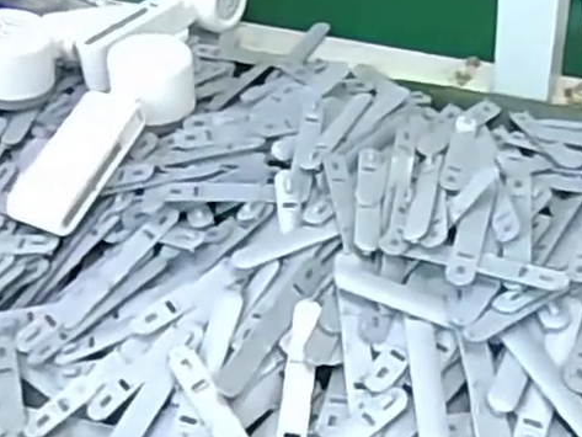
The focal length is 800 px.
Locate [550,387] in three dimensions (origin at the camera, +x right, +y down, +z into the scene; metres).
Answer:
(0.129, 0.084, 0.396)

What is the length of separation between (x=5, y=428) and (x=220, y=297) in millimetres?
132

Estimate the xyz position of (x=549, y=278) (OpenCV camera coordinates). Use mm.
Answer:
(133, 31, 410)

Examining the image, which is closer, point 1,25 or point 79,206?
point 79,206

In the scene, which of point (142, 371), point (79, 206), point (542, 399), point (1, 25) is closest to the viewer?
point (542, 399)

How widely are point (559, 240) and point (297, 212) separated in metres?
0.154

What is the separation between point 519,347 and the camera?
41.3cm

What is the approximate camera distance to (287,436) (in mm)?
410

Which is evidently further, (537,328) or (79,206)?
(79,206)

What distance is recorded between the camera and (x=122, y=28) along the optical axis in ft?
2.013

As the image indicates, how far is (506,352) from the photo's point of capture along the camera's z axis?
0.412 meters

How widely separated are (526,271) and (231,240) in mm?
173

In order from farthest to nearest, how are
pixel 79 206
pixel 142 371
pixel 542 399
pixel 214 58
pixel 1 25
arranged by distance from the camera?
1. pixel 214 58
2. pixel 1 25
3. pixel 79 206
4. pixel 142 371
5. pixel 542 399

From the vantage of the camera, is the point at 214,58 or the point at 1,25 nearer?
the point at 1,25

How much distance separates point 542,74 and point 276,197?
0.218m

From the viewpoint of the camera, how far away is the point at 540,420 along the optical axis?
1.283ft

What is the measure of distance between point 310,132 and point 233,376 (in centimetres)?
18.5

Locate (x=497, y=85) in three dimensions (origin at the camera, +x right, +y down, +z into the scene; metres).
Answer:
(0.153, -0.098, 0.586)

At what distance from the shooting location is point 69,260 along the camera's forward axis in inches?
19.68

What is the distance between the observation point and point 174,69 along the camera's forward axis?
1.834 ft

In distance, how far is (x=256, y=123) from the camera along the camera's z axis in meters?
0.546

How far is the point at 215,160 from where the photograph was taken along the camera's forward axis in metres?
0.522

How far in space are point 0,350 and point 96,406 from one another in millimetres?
77
